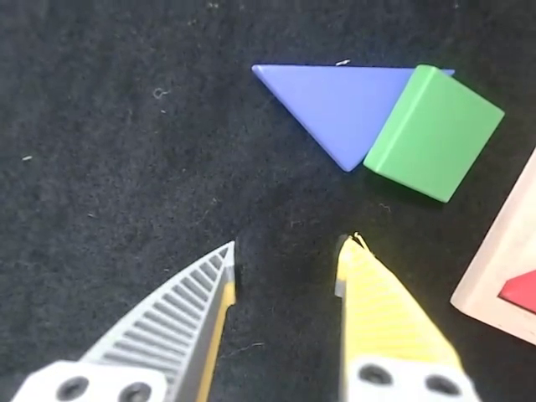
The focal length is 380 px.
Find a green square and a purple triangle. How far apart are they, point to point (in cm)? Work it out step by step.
Green square: at (440, 125), depth ≈ 11.9 cm
Purple triangle: at (343, 105), depth ≈ 12.5 cm
Difference across the image ≈ 3.0 cm
Depth difference = 12.5 - 11.9 = 0.6 cm
Straight-line distance = √(difference across the image² + depth difference²) = √(3.0² + 0.6²) = 3.1 cm
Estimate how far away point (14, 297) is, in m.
0.148
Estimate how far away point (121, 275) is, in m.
0.146
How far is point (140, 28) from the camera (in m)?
0.127
